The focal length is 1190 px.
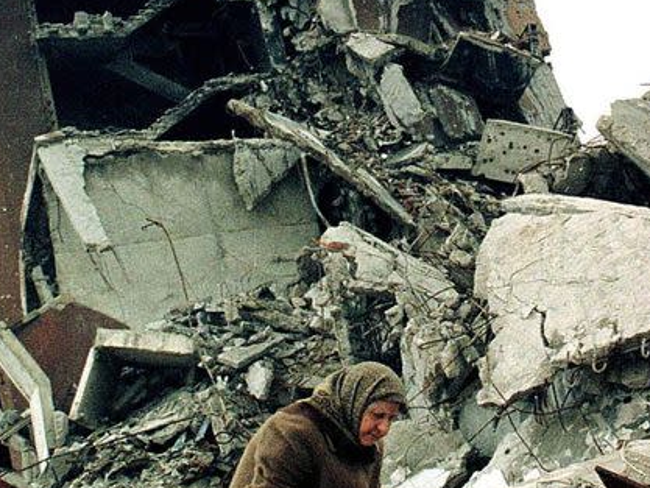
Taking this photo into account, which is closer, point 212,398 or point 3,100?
point 212,398

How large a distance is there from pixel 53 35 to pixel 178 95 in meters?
2.58

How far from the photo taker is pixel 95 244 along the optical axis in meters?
14.0

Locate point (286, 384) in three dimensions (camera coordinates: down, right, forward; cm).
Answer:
(130, -36, 1109)

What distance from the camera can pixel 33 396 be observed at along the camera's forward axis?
44.5 feet

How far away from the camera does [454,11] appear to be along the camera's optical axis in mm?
17350

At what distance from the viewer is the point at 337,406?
4.16 meters

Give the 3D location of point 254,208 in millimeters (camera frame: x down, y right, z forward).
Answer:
(-457, -895, 15160)

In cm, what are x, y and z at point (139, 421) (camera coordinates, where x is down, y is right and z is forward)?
(180, -188, 1208)

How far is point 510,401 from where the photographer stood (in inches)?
309

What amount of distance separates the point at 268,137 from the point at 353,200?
1526 mm

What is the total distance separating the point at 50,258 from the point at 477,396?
8.26 metres

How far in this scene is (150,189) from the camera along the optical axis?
14.6 m

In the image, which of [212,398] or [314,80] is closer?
[212,398]

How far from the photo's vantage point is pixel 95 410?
41.9 feet

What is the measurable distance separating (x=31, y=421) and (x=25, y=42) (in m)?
6.88

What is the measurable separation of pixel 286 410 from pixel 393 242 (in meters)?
8.76

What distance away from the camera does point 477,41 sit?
16.2 meters

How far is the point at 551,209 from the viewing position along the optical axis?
895cm

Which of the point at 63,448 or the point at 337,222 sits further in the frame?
the point at 337,222

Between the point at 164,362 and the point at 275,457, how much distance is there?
28.4 ft

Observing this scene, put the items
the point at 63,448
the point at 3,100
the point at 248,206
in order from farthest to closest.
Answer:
the point at 3,100
the point at 248,206
the point at 63,448

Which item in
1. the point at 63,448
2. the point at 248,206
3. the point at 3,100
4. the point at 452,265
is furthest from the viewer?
the point at 3,100
